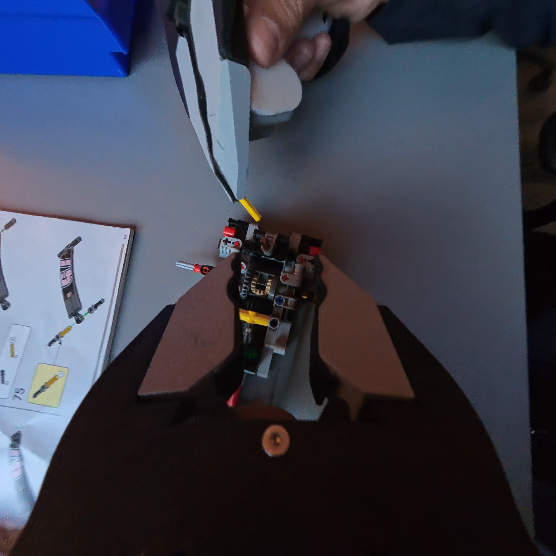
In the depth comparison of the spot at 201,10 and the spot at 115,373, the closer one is the spot at 115,373.
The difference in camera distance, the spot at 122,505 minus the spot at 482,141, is -6.0 inches.
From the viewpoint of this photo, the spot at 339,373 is 2.6 inches away.
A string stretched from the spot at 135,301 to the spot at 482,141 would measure 12.4 inches.
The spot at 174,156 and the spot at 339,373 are 8.6 inches apart.
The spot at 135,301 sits 7.6 inches from the camera.
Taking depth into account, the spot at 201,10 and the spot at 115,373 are 6.4 inches apart.
